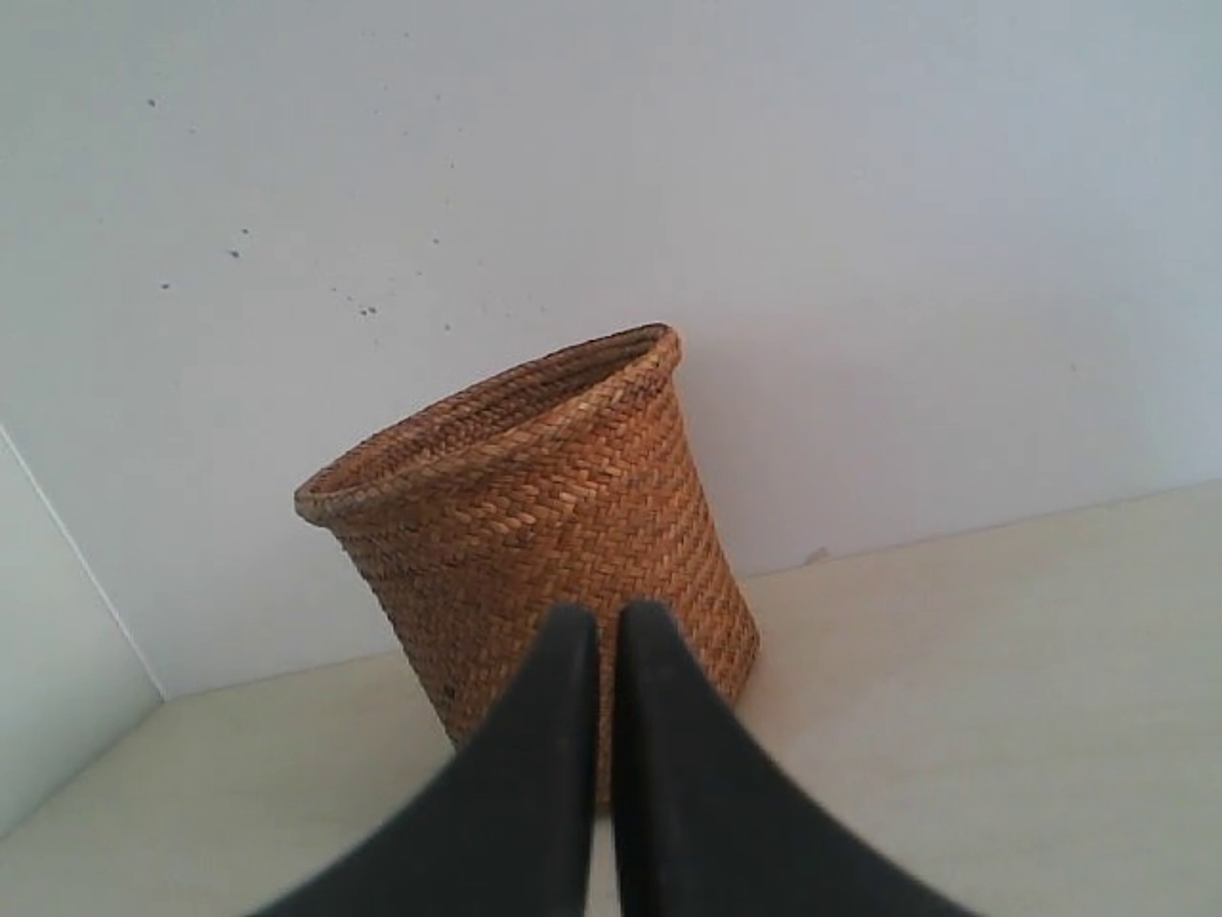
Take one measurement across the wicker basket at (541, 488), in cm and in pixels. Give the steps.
True span ≈ 21.1 cm
Opposite edges: (414, 669), (697, 478)
Span in the image = √((697 - 414)² + (669 - 478)²) = 341 px
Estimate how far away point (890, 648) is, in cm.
60.8
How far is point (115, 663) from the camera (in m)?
1.059
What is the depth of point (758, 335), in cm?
70.2
